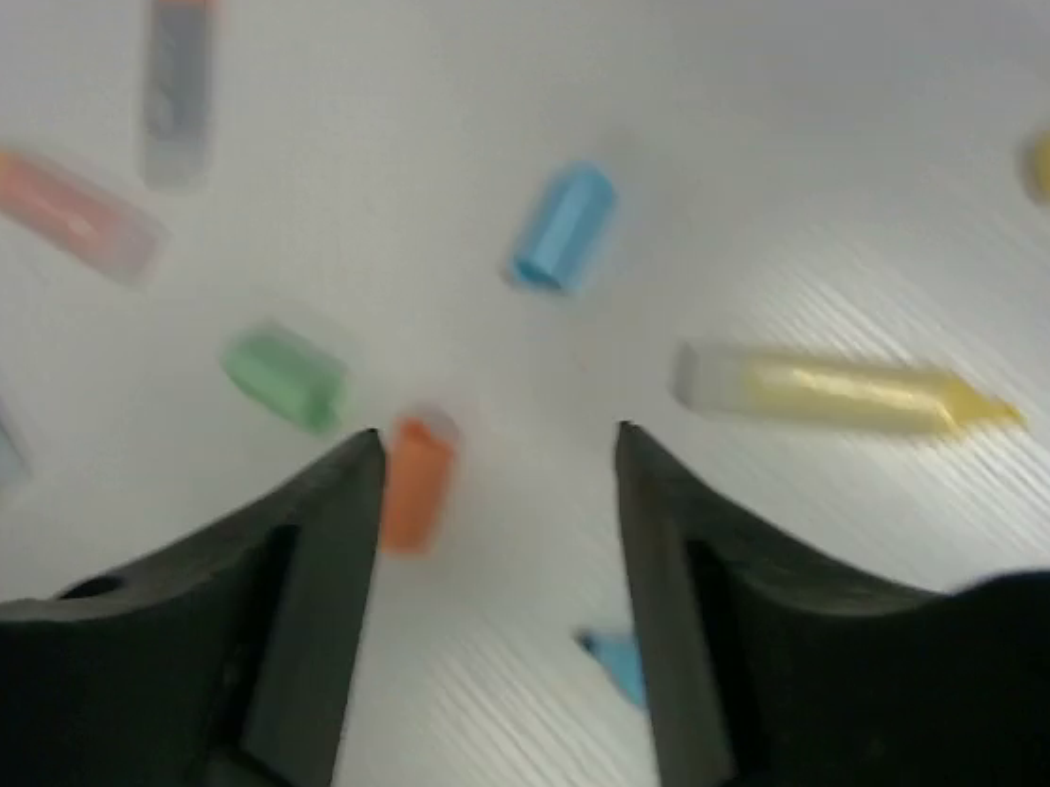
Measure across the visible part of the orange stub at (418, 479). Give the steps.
Actual span ≈ 4.9 cm
Edge pixels: (408, 554), (428, 414)
Span in the image = √((428 - 408)² + (554 - 414)²) = 141 px
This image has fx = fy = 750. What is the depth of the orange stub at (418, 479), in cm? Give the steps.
Distance from the camera = focal length · actual span / span in the image = 750 · 4.9 / 141 = 26.1 cm
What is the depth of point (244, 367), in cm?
26.2
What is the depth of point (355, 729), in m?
0.26
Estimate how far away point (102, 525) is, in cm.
28.4
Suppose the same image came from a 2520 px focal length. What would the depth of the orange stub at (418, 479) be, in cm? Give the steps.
Distance from the camera = focal length · actual span / span in the image = 2520 · 4.9 / 141 = 87.6 cm
